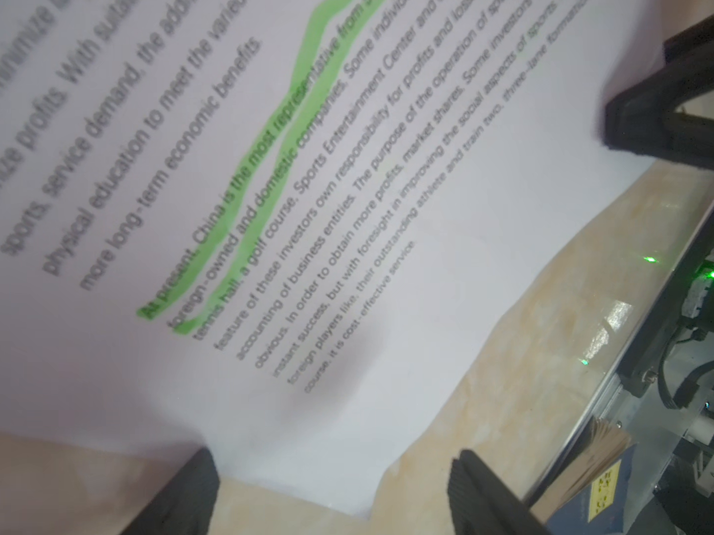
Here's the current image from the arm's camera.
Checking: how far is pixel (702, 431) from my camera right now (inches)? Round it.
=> 25
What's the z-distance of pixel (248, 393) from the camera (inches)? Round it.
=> 4
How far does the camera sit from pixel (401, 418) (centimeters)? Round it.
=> 14
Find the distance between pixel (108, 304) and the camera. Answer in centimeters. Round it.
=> 7
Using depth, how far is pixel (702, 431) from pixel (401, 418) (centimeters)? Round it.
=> 80
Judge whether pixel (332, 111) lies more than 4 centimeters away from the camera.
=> Yep
